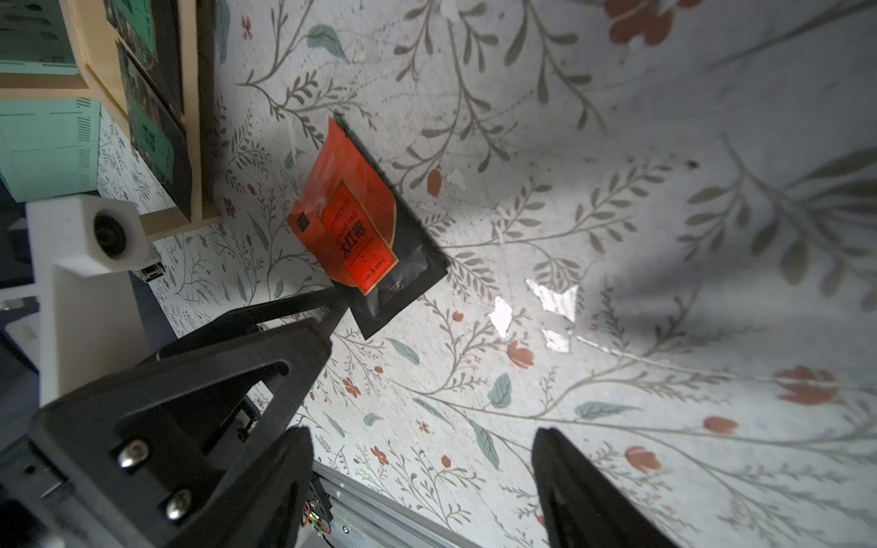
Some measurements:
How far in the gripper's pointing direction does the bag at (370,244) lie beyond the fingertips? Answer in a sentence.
The approach depth from the fingertips to the bag at (370,244) is about 0.089 meters.
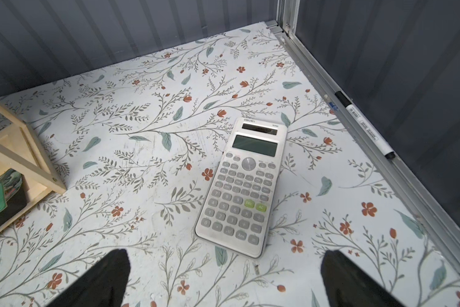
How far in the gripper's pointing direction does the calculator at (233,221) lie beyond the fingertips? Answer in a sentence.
The approach depth from the fingertips to the calculator at (233,221) is about 0.115 meters.
